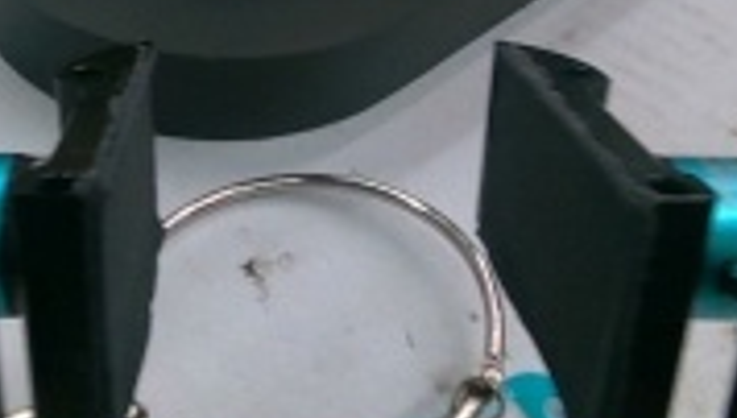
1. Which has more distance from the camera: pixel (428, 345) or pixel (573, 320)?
pixel (428, 345)
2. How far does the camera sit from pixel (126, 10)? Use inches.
10.2
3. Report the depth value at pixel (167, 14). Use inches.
10.3
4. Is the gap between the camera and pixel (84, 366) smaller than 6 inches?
Yes.
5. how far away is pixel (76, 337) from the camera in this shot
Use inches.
3.3
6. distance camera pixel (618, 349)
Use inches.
3.3
